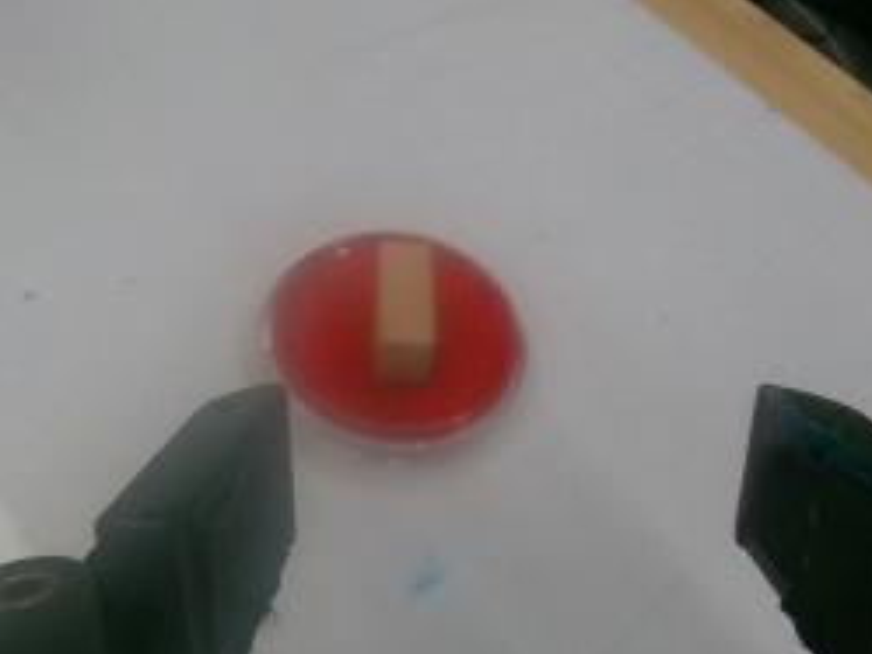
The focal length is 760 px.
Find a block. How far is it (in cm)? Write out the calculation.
Pixel: (407, 309)
Edges: (406, 239), (406, 382)
Apparent size = 382 - 239 = 143 px
Actual size: about 4.2 cm
Depth = focal length * actual size / apparent size = 760 * 4.2 / 143 = 22.3 cm
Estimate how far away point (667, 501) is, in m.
0.23
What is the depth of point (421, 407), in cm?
21.8
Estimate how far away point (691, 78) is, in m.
0.35
